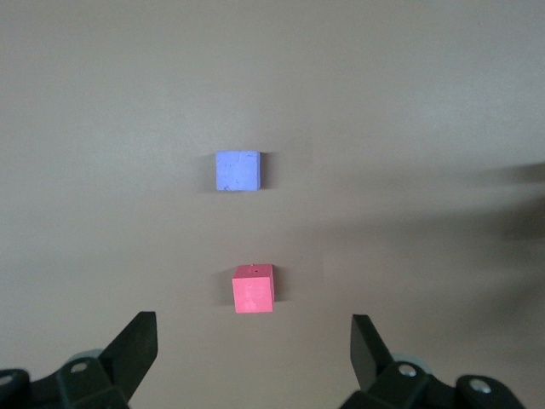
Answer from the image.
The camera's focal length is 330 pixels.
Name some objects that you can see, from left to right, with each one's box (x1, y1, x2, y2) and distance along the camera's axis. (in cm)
blue cube: [215, 151, 261, 191], 49.0 cm
pink cube: [232, 264, 274, 314], 51.9 cm

